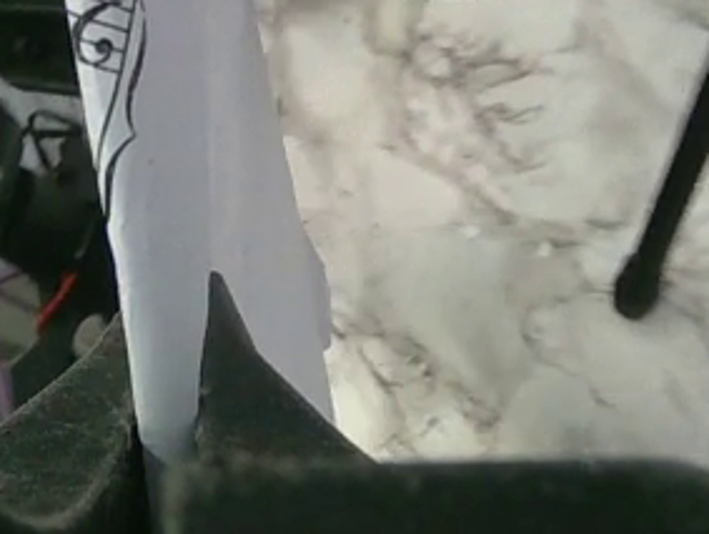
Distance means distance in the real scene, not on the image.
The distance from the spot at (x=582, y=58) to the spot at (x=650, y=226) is 14 cm.
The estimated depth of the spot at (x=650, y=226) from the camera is 38 cm.
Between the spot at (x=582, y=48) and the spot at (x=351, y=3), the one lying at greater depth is the spot at (x=351, y=3).
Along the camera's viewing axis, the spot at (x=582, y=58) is 49 cm out.
